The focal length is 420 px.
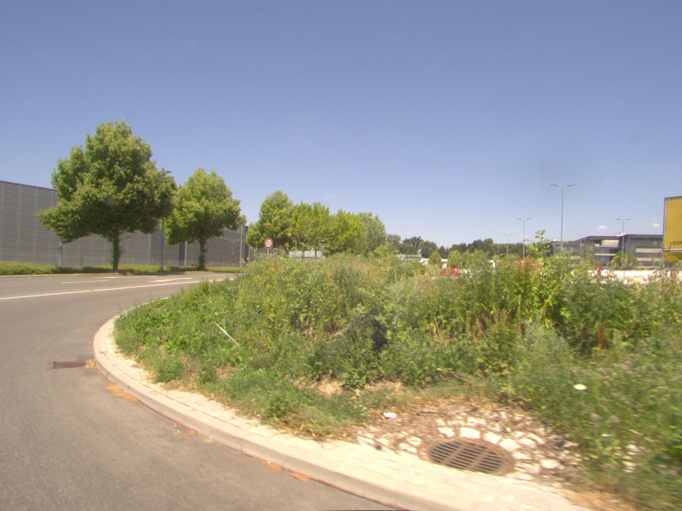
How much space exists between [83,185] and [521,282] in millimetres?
29515

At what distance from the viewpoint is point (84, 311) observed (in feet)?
43.6

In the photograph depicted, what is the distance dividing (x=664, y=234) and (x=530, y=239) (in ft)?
12.2

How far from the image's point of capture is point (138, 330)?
8.25 m

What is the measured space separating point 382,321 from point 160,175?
1188 inches

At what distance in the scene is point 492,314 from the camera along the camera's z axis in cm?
691

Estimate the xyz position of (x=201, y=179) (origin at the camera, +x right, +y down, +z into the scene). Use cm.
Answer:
(-1291, -681, 4011)

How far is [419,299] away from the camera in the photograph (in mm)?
7418

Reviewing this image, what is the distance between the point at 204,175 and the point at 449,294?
36.7 m

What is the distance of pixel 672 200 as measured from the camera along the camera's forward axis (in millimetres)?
9321

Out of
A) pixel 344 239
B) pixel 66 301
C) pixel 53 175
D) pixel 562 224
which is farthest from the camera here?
pixel 344 239

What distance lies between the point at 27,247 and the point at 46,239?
169 cm

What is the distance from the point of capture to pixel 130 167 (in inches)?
1144

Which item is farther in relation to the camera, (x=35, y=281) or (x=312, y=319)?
(x=35, y=281)

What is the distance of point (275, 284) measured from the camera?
33.3 feet

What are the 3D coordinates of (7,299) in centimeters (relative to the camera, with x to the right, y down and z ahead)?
(-1119, 143, 1487)

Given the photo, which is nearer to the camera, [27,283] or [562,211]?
[27,283]

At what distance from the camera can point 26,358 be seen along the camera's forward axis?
23.7 ft

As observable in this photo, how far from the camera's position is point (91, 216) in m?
29.9

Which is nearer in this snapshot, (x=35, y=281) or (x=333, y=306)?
(x=333, y=306)

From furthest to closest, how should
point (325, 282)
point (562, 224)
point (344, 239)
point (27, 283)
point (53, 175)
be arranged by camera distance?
point (344, 239) → point (562, 224) → point (53, 175) → point (27, 283) → point (325, 282)

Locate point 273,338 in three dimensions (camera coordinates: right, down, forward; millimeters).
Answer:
(-1239, 1488, 7896)

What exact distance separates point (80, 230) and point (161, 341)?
25836mm
